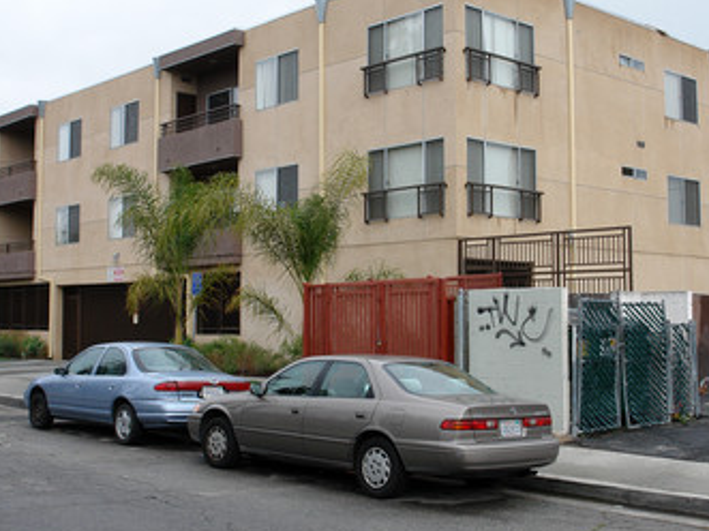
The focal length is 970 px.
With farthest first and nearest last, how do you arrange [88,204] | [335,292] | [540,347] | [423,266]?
[88,204], [423,266], [335,292], [540,347]

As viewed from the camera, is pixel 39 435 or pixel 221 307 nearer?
pixel 39 435

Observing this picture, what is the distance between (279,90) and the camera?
24887mm

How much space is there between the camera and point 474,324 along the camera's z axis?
14.0m

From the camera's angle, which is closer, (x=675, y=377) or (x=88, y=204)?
(x=675, y=377)

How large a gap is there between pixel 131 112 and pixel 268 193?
790cm

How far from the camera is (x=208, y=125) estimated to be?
27.2 meters

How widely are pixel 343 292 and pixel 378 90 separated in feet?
25.2

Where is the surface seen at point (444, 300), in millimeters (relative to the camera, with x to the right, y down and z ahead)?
(1335, 519, 14316)

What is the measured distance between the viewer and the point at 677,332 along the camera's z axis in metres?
14.9

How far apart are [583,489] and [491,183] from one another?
11.9 metres

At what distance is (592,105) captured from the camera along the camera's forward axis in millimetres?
23756

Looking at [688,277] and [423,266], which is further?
[688,277]

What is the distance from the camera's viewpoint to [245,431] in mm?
11153

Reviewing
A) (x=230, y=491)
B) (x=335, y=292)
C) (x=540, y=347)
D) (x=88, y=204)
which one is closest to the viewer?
(x=230, y=491)

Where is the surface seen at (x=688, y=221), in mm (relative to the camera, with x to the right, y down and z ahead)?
(9450, -1242, 27031)

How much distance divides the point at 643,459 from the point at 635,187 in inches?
571

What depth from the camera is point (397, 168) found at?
71.2 feet

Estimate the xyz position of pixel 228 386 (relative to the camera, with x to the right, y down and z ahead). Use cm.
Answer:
(-178, 170, 1381)

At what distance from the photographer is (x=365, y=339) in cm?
1547

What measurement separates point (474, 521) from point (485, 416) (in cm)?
107

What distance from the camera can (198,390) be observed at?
1370 centimetres

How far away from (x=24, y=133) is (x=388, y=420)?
106ft
